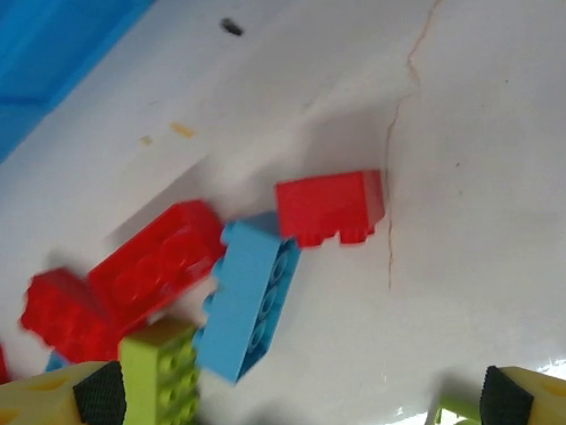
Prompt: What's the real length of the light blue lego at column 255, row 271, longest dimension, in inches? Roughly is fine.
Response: 3 inches

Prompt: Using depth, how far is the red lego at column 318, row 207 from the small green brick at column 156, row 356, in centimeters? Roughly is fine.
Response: 10 centimeters

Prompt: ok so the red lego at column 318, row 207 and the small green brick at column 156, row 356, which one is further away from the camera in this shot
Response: The small green brick

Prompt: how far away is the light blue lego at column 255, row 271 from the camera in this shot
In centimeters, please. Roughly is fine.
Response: 16 centimeters

